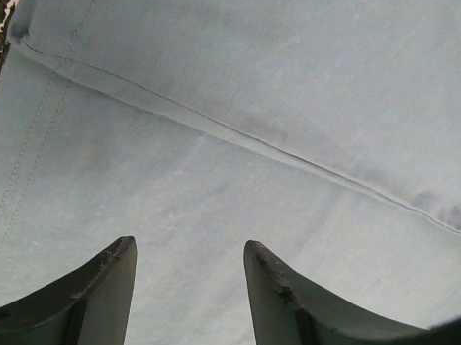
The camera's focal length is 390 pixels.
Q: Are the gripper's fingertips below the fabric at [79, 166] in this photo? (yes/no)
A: yes
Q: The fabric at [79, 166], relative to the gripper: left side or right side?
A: left
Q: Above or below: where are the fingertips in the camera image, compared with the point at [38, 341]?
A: above
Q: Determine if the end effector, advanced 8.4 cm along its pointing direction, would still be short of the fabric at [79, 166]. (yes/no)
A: no
